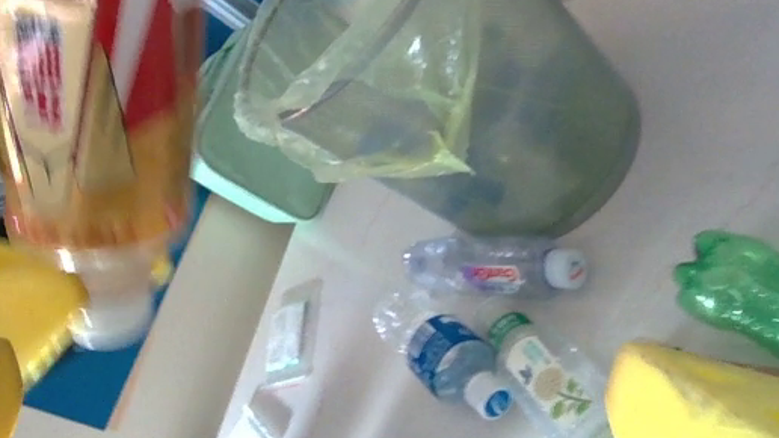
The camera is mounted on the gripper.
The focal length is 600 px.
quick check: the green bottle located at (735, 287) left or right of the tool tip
right
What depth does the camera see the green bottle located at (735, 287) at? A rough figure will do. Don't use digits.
thirty-five centimetres
